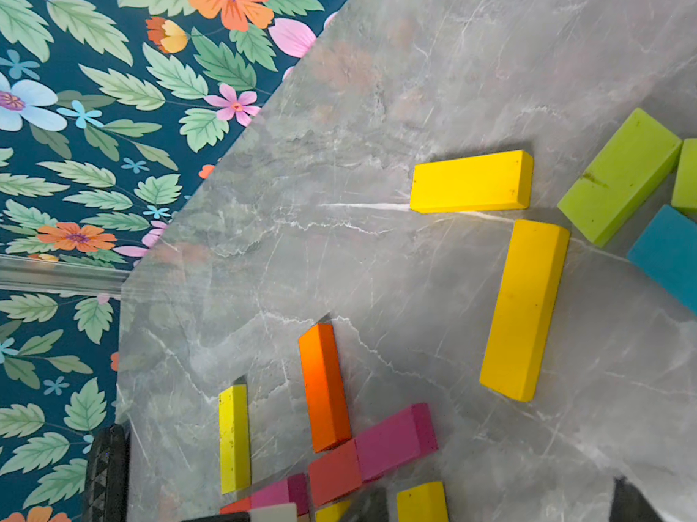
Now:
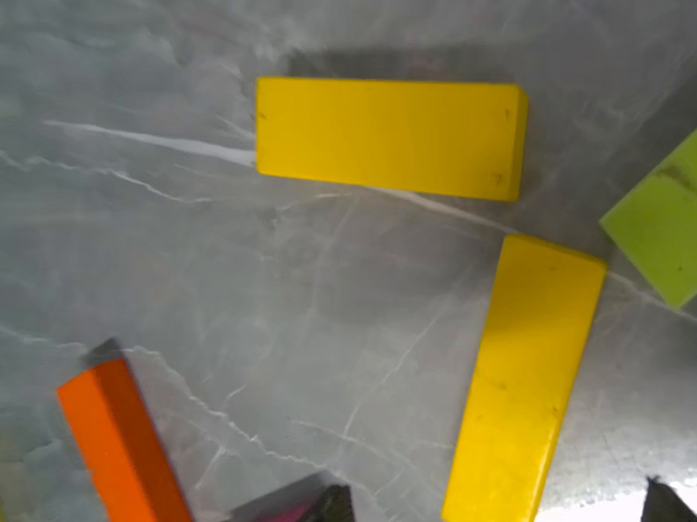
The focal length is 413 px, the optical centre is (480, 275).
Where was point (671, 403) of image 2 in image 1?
[606, 307]
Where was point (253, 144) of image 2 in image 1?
[409, 200]
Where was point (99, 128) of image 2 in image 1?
[342, 205]
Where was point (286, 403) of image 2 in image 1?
[408, 338]
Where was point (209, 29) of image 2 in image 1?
[397, 151]
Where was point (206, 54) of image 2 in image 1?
[394, 163]
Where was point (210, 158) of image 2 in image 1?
[389, 211]
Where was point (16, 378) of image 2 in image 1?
[277, 344]
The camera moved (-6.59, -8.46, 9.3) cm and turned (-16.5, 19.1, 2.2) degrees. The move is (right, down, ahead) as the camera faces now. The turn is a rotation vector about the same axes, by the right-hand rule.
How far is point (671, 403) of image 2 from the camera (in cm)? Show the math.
Same point in image 1: (606, 307)
Lens distortion: small, but non-square pixels can throw off triangulation
Depth ~ 12.4 cm
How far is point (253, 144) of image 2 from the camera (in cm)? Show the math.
Same point in image 1: (409, 200)
Lens distortion: small, but non-square pixels can throw off triangulation
Depth ~ 16.0 cm
